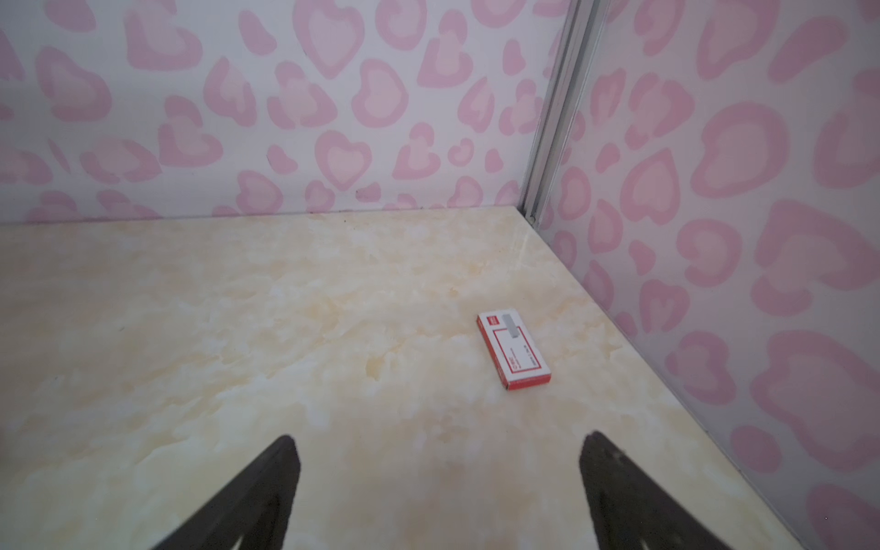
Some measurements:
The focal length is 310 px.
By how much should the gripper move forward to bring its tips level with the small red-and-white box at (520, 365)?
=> 133 mm
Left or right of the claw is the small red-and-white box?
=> Right
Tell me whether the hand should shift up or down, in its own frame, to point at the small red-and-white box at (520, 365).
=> Down
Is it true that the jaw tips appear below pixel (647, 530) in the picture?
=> No
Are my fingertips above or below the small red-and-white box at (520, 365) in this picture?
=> Below
